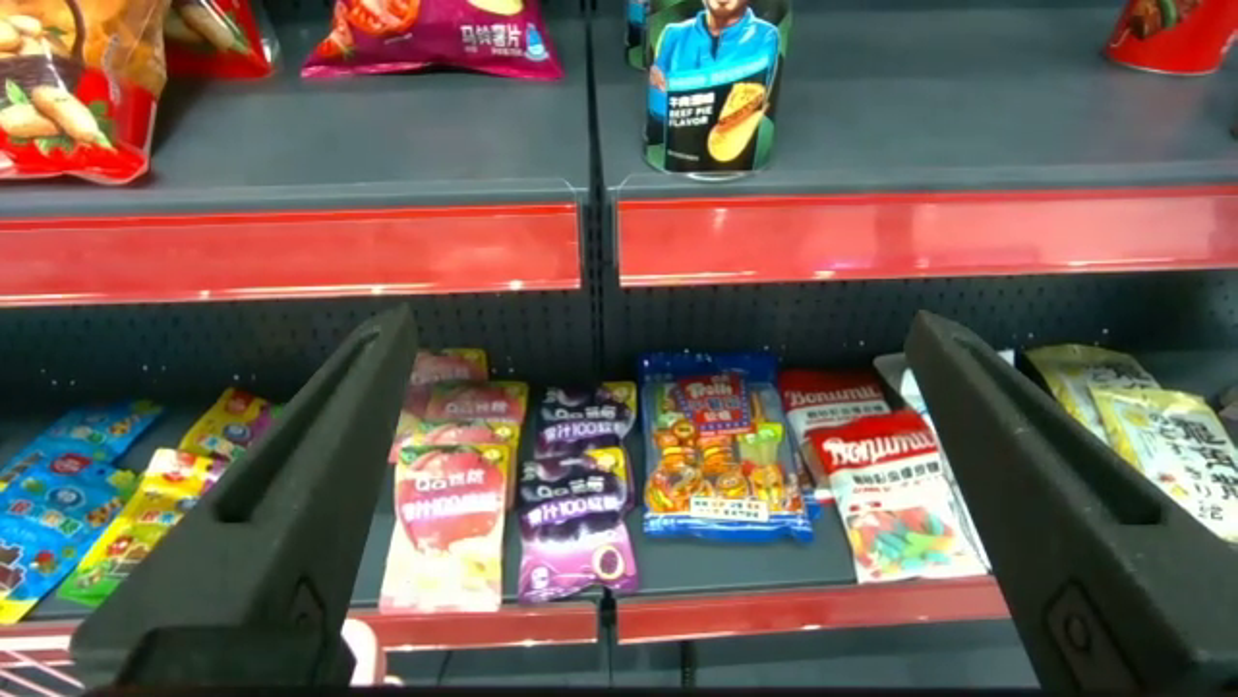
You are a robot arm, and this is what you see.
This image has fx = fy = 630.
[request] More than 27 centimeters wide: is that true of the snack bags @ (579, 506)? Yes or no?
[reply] no
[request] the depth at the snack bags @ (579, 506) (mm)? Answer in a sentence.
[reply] The estimated depth of the snack bags @ (579, 506) from the camera is 627 millimeters.
